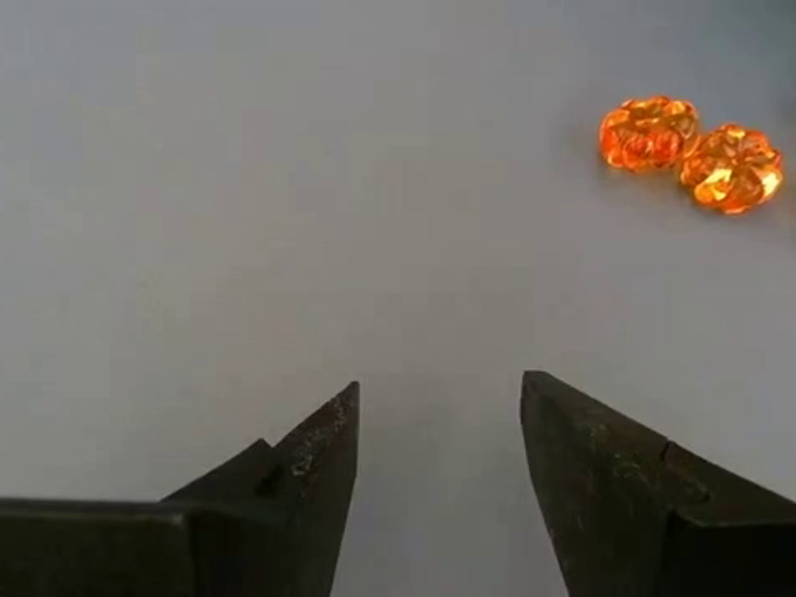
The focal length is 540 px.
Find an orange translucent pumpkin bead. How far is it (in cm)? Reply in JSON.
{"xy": [649, 130], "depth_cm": 14.7}
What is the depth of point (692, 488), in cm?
6.1
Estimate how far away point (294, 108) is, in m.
0.16
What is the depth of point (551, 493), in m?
0.09
